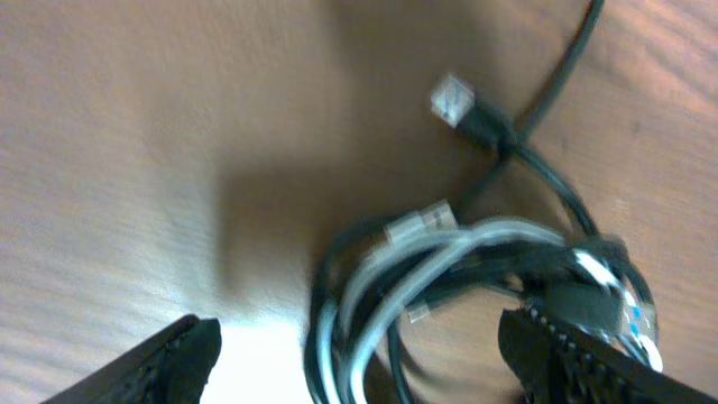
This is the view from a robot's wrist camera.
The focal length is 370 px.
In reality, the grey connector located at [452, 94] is 16 mm wide.
